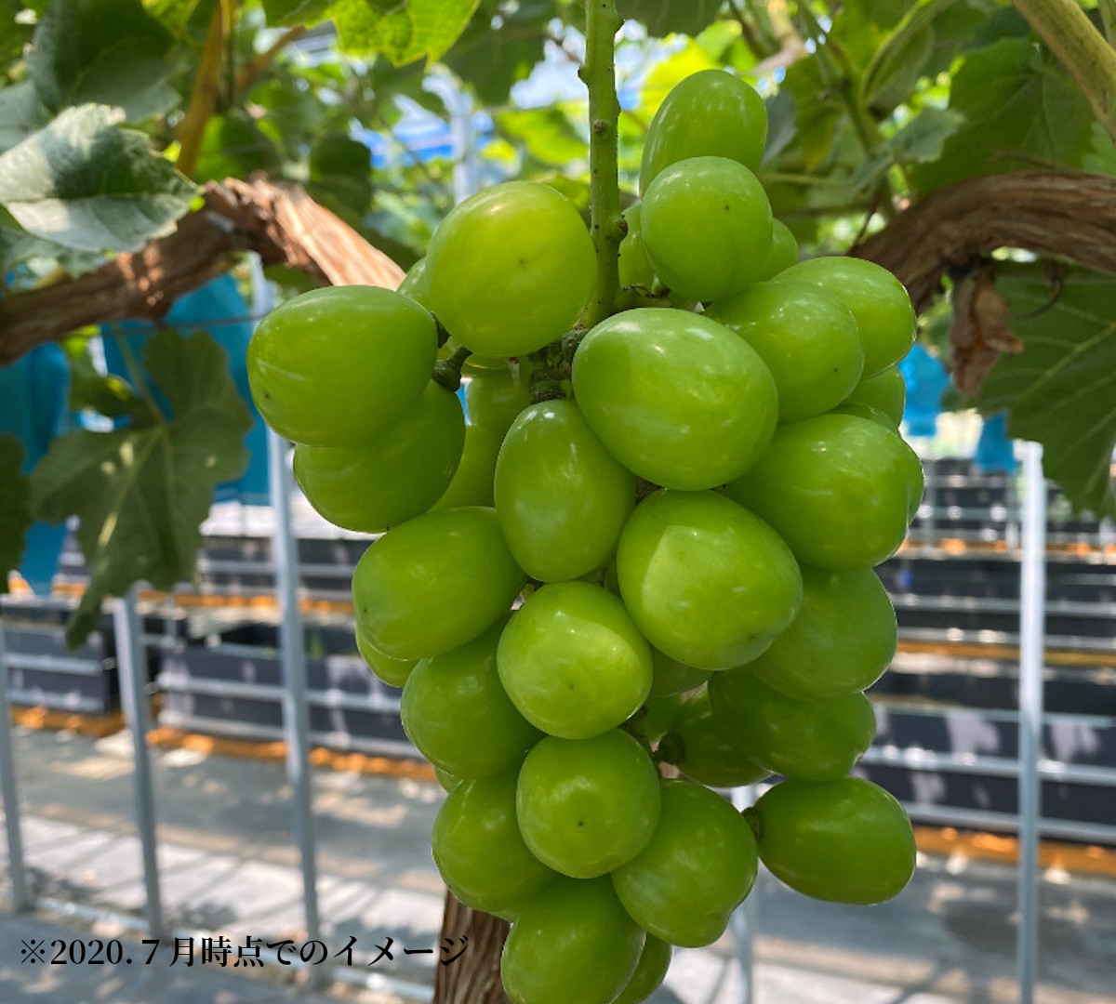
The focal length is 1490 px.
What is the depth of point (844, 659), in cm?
35.7
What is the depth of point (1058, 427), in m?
0.515
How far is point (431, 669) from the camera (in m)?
0.368
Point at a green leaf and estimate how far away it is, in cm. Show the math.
Location: (147, 475)
Edges: (67, 640), (221, 348)
Size in pixels = sqrt((221 - 67)**2 + (640 - 348)**2) = 330 px
Real size ~ 14.0 cm
Distance = focal length * real size / size in pixels = 1490 * 14.0 / 330 = 63.2 cm
